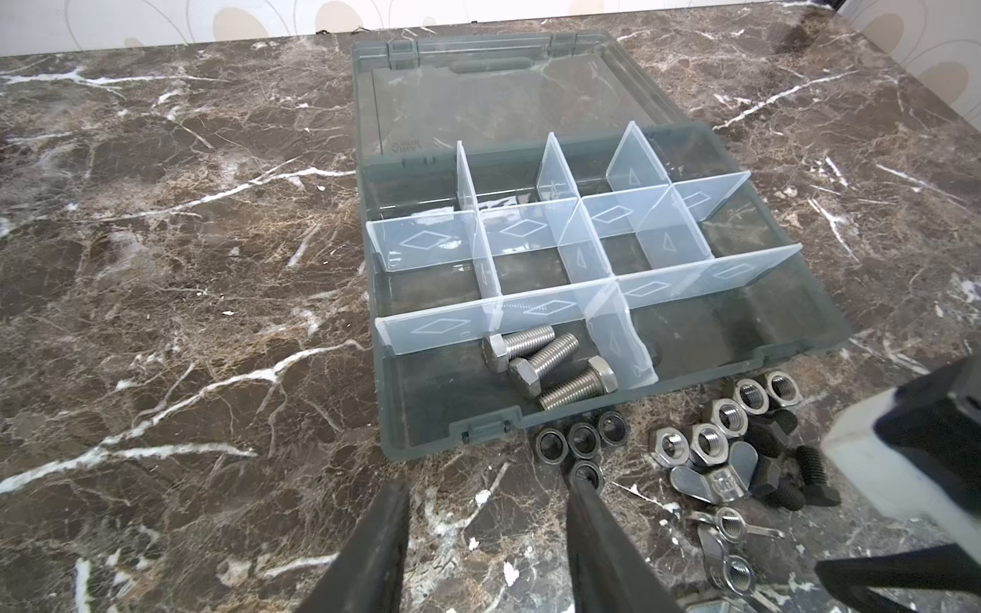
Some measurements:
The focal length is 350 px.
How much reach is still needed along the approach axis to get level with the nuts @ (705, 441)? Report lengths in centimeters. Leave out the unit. 11
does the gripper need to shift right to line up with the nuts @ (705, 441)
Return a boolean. True
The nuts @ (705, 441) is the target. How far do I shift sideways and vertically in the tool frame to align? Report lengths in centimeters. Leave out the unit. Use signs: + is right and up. (15, -9)
